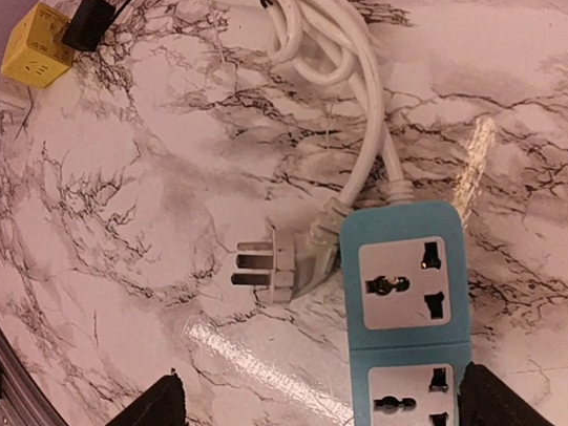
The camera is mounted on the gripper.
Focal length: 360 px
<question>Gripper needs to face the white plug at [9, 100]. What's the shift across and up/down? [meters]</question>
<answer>0.324 m left, 0.075 m up</answer>
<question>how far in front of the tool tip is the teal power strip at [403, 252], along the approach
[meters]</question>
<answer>0.054 m</answer>
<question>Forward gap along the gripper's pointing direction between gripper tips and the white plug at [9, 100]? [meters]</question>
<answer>0.242 m</answer>
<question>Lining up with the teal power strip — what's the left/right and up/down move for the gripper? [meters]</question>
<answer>0.033 m right, 0.015 m up</answer>
